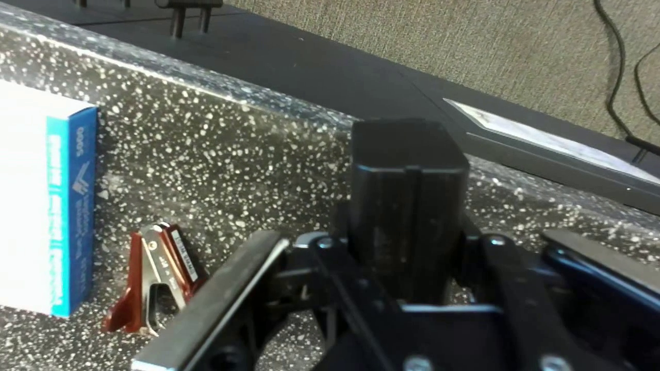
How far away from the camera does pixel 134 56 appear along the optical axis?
0.179 m

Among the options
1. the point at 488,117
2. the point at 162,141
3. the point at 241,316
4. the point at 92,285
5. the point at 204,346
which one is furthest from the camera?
the point at 488,117

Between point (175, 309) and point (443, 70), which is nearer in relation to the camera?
point (175, 309)

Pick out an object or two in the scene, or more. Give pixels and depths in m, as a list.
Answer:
- red-brown staple remover [155,272]: 0.203 m
- white-and-blue staple box [30,200]: 0.174 m

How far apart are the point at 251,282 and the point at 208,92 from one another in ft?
0.334

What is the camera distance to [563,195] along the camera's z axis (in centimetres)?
21.0

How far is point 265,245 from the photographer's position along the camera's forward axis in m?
0.122

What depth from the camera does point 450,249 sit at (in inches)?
5.24

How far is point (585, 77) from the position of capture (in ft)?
3.263

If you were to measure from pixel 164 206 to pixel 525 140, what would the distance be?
1.283ft

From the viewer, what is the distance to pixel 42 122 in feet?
0.520

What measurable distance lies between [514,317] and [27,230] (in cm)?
20.8

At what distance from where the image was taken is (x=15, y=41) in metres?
0.165

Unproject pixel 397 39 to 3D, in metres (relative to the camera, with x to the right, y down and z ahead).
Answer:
(0.171, -0.378, 0.973)

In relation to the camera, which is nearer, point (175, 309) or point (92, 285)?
point (175, 309)

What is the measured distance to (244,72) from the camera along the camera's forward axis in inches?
11.89

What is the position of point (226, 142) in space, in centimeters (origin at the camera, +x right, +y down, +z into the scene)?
(-5.1, -2.1, 18.3)

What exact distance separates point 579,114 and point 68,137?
1191 millimetres
